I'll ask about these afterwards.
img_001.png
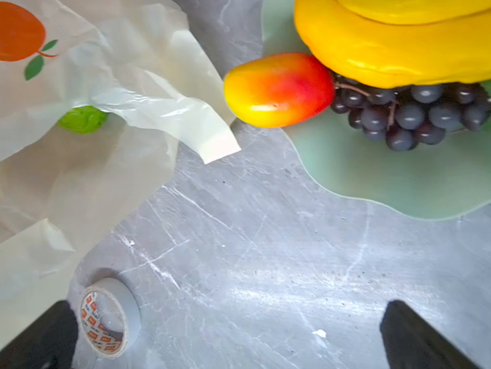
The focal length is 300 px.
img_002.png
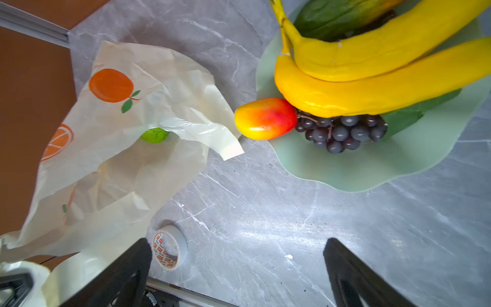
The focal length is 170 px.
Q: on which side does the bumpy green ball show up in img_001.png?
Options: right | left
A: left
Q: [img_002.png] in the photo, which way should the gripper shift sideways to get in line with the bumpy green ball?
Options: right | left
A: left
